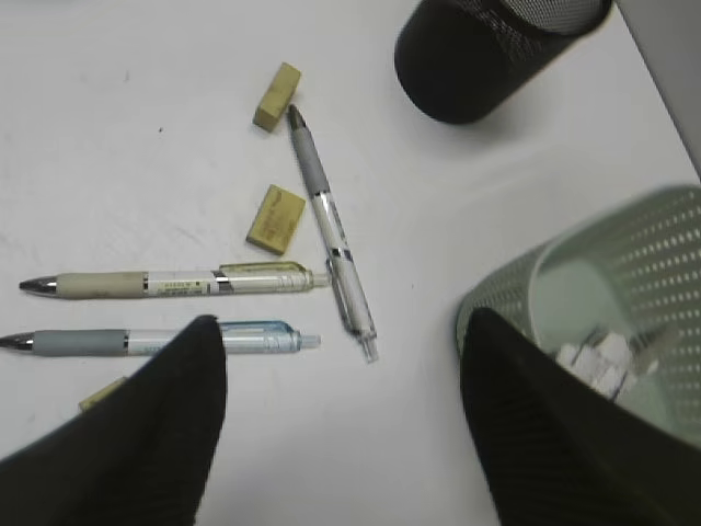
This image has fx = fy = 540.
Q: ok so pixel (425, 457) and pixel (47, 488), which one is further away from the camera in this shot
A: pixel (425, 457)
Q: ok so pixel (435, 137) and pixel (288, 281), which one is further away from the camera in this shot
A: pixel (435, 137)
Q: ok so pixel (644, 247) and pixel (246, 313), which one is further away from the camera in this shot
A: pixel (644, 247)
